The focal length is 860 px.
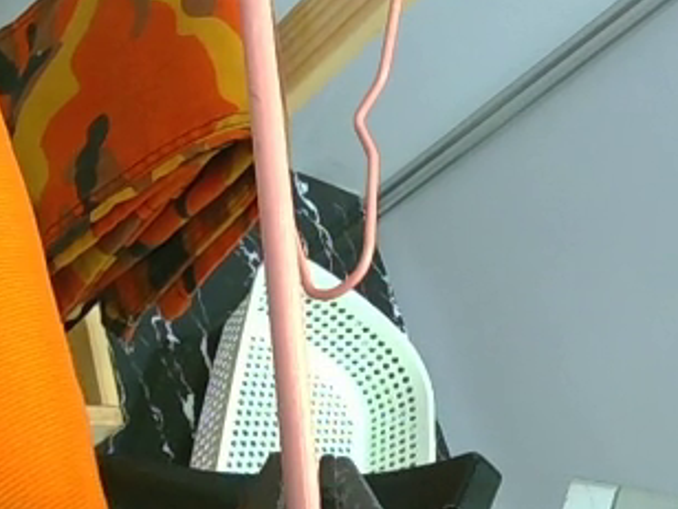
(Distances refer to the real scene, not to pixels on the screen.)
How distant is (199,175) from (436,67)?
647 mm

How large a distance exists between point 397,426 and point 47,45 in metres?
0.52

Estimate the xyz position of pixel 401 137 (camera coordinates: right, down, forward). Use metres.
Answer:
(0.079, -0.144, 1.111)

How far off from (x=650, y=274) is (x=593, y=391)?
0.14 m

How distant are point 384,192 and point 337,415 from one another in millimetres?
393

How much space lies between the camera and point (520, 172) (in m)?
1.06

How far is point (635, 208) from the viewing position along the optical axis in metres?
0.96

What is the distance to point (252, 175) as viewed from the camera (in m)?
0.41

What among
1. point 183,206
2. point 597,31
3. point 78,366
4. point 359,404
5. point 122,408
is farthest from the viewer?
point 597,31

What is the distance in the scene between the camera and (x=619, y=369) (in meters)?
0.93

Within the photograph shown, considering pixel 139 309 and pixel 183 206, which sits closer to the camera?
pixel 183 206

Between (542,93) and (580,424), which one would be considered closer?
(580,424)

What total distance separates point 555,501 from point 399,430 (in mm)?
213

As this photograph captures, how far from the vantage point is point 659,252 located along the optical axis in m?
0.93

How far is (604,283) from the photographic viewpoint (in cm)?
96.0

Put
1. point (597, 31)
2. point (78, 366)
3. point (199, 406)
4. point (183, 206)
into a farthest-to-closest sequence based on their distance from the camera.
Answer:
point (597, 31) > point (199, 406) > point (78, 366) > point (183, 206)

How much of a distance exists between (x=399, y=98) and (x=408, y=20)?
12.0 centimetres

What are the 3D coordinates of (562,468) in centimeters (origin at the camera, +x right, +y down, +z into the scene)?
(24.9, 23.8, 93.7)

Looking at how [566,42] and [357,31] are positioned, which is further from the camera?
[566,42]

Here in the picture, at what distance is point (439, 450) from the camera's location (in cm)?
100.4

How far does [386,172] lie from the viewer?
1165 mm

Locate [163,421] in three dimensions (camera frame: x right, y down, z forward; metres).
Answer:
(-0.149, 0.143, 0.720)

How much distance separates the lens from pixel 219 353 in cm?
75.0
